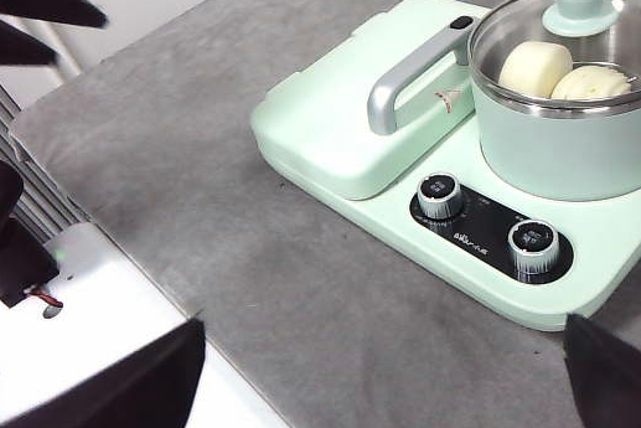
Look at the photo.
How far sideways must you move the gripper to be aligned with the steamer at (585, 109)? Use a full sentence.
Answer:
Taken left-right from the claw, the steamer at (585, 109) is located 126 mm to the right.
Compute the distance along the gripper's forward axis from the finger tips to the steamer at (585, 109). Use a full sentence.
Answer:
Projected onto the approach axis, the distance from the fingertips to the steamer at (585, 109) comes to 245 mm.
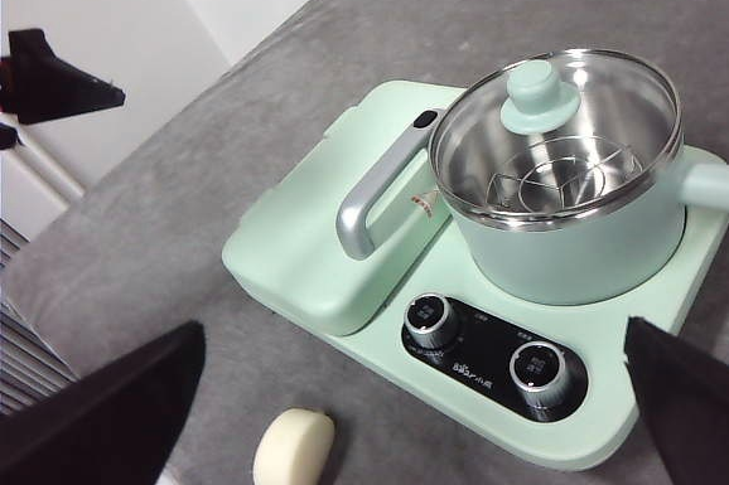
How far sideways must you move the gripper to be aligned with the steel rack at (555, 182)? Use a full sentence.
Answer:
Taken left-right from the claw, the steel rack at (555, 182) is located 93 mm to the right.
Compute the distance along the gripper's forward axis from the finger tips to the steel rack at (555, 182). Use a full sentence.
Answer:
Projected onto the approach axis, the distance from the fingertips to the steel rack at (555, 182) comes to 248 mm.
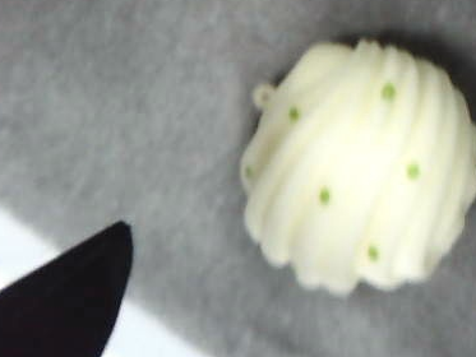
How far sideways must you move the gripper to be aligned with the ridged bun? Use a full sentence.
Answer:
Taken left-right from the claw, the ridged bun is located 8 mm to the right.
